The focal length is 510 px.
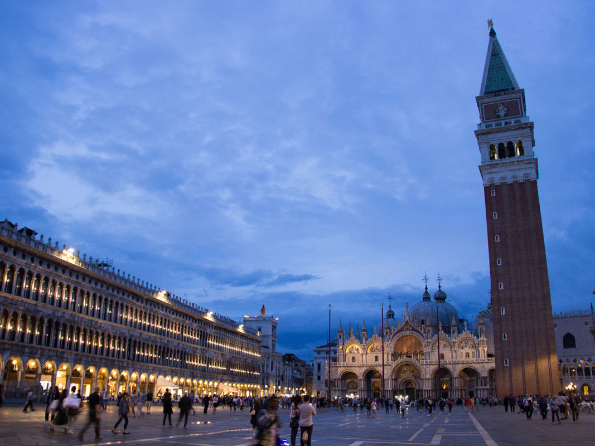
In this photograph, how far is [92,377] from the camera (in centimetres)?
5054

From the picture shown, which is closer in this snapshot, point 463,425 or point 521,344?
point 463,425

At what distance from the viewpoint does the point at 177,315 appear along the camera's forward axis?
233 feet

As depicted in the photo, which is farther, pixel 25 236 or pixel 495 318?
pixel 495 318

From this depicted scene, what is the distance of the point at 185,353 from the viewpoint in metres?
72.1

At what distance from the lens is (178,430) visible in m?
21.3

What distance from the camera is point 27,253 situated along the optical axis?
140 ft

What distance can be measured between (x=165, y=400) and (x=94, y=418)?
7.94 meters

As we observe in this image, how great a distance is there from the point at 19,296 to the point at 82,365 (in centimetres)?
1076

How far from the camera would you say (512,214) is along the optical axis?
219 feet

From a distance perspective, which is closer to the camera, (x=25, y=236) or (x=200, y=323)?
(x=25, y=236)

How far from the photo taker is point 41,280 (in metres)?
44.3

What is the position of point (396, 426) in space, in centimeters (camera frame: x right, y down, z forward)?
(539, 1107, 2756)

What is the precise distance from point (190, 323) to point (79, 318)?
2684cm

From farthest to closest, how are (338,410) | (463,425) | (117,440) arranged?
(338,410), (463,425), (117,440)

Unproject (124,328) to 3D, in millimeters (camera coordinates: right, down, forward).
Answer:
(-19397, 11759, 56791)

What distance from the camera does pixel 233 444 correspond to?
52.5 feet

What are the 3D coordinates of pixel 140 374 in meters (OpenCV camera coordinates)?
(-18.53, 17.84, 59.82)

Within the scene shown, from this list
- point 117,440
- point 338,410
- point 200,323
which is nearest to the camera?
point 117,440

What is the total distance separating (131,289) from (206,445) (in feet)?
151

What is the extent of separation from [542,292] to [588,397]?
41.2ft

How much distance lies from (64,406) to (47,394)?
2810 centimetres

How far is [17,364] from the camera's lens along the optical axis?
1600 inches
